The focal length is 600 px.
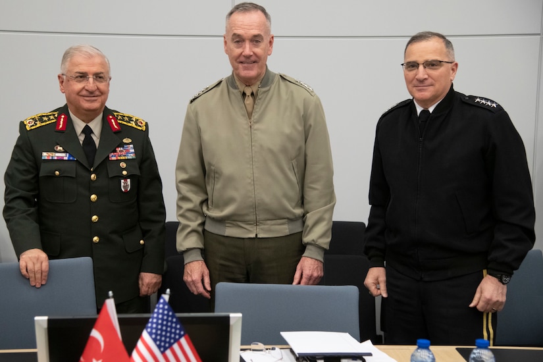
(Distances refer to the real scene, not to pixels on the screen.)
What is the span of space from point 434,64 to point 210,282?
1.32m

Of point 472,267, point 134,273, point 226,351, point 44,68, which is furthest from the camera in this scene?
point 44,68

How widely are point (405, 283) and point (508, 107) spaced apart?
233 cm

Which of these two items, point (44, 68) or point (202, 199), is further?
point (44, 68)

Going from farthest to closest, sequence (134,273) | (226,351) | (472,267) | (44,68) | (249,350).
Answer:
(44,68), (134,273), (472,267), (249,350), (226,351)

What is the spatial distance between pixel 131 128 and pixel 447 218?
1.44m

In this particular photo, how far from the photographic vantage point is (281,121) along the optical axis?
2561 millimetres

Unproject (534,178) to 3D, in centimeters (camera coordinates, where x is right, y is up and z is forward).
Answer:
(187, 2, 424)

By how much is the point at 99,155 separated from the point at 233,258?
29.0 inches

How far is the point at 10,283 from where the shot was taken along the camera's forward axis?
229 centimetres

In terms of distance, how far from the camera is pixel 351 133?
4.22 metres

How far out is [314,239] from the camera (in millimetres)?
2539

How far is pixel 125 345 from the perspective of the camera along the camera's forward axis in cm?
143

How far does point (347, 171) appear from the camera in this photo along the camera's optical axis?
4.25 metres

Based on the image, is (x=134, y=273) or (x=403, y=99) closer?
(x=134, y=273)

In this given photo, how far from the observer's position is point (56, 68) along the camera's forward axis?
4.06m

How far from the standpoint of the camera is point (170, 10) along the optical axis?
4062 mm

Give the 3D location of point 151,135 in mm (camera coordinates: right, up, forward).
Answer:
(-838, 318, 4156)

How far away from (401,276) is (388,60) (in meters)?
2.16

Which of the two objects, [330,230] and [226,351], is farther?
[330,230]

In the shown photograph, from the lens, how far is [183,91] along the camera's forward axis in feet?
13.6

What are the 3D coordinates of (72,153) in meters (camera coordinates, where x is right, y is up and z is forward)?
(-0.86, 0.12, 2.59)

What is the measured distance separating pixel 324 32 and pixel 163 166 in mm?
1455
